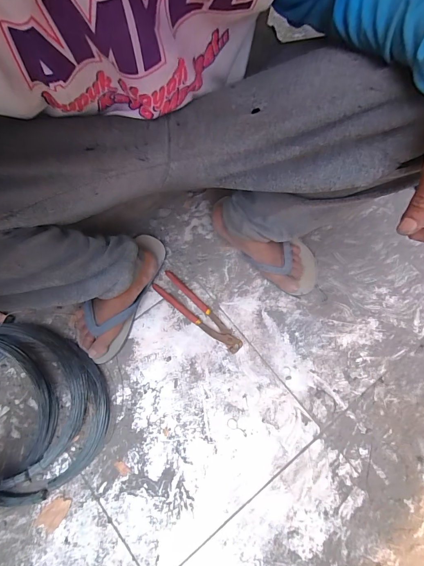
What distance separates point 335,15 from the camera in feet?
1.131

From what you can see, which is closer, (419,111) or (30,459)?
(419,111)

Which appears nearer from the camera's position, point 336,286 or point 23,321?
point 23,321

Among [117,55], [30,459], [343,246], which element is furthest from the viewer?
[343,246]

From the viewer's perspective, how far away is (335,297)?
2.210 feet

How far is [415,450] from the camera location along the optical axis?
22.37 inches

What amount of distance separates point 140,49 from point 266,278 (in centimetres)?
47.9

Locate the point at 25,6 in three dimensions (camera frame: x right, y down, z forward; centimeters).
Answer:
(-11.3, -16.3, 19.6)

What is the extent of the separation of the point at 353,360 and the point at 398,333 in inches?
4.48

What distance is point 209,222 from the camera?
71.0cm

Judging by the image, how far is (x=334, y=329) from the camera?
645 millimetres

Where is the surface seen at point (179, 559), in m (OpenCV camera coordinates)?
(-0.056, 0.469, 0.474)

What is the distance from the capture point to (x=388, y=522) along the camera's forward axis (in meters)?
0.519

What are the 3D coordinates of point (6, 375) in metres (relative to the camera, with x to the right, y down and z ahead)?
(-0.397, 0.182, 0.556)

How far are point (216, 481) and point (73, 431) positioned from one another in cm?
27.2

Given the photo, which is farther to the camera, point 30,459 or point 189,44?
point 30,459

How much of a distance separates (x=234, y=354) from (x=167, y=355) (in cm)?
13.6

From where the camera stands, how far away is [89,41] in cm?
24.9

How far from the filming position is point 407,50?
0.990 ft

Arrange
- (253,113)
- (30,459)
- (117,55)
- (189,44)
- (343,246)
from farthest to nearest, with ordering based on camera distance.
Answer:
(343,246)
(30,459)
(253,113)
(189,44)
(117,55)

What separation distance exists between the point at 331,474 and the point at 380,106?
22.29 inches

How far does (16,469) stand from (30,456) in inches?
1.21

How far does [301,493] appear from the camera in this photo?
1.731 ft
